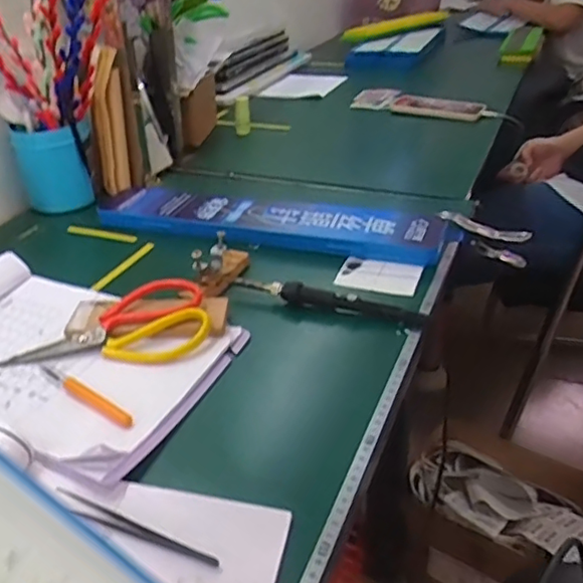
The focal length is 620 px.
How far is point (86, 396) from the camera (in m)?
0.520
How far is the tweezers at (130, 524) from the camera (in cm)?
40.2
